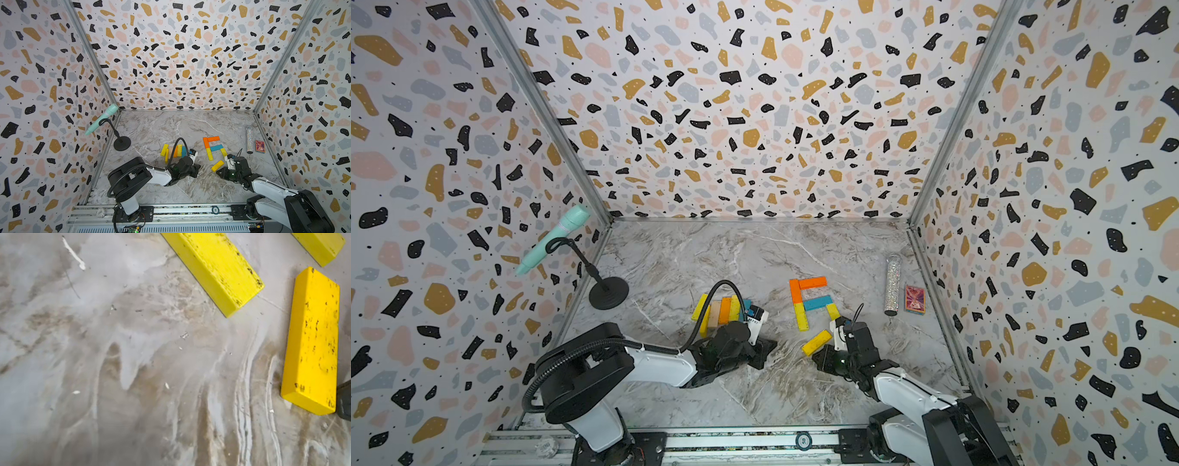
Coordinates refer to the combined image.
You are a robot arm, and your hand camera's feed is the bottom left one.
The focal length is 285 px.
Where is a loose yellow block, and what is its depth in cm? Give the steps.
Position in the image: (311, 340)
Edges: (307, 410), (315, 270)
Size in pixels = √((315 - 307)² + (410 - 270)²) = 140 px
Physical size ≈ 9.1 cm
Distance from the camera = focal length × physical size / size in pixels = 285 × 9.1 / 140 = 18.5 cm
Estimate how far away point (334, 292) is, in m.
0.202
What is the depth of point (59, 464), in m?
0.109
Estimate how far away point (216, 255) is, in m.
0.164
